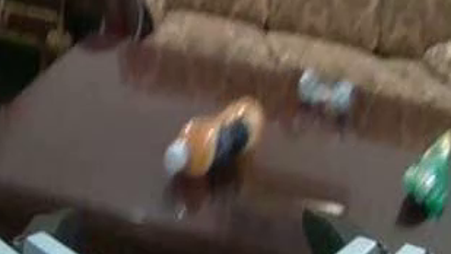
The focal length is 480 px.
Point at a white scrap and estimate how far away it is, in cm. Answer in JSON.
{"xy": [326, 91], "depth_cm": 118.4}
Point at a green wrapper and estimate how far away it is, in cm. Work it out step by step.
Position in the image: (428, 175)
Edge pixels: (405, 173), (450, 176)
Apparent size = √((450 − 405)² + (176 − 173)²) = 45 px
Real size ≈ 7.6 cm
Depth = focal length × real size ÷ apparent size = 480 × 7.6 ÷ 45 = 81.1 cm
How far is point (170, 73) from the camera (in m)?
1.199
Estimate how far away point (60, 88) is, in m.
0.996
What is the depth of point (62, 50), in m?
1.944
